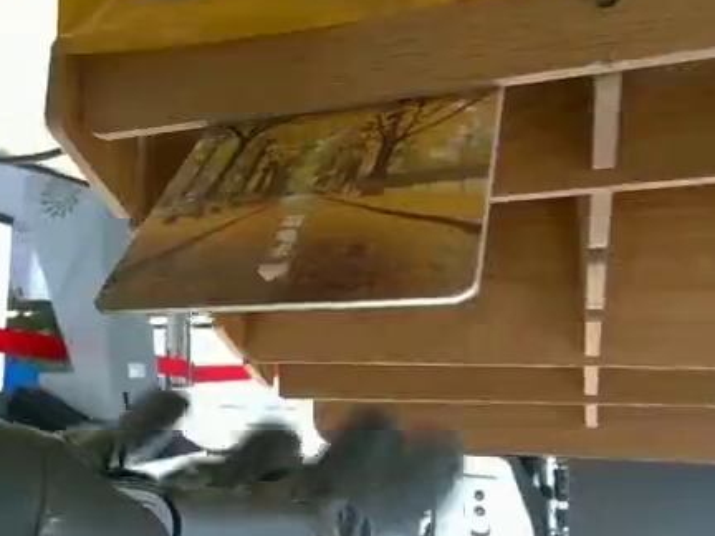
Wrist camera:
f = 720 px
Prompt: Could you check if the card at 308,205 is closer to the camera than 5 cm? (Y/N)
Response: N

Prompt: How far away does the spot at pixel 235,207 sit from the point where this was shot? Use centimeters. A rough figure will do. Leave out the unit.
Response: 11

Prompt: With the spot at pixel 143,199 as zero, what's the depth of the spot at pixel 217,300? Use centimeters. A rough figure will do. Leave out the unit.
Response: -7

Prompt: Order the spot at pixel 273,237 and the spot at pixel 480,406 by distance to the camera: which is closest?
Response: spot at pixel 273,237

